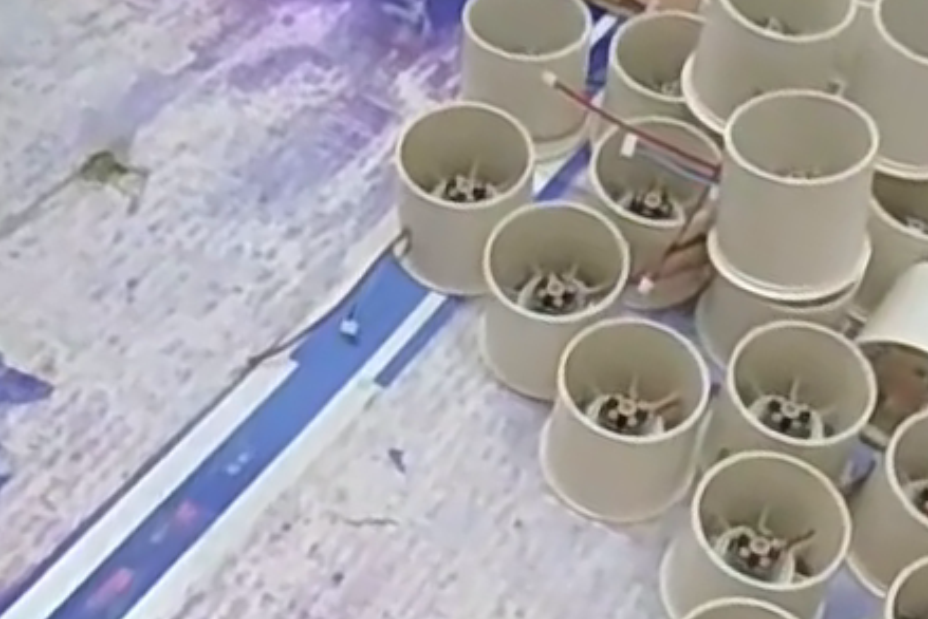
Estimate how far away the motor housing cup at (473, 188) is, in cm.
51.4
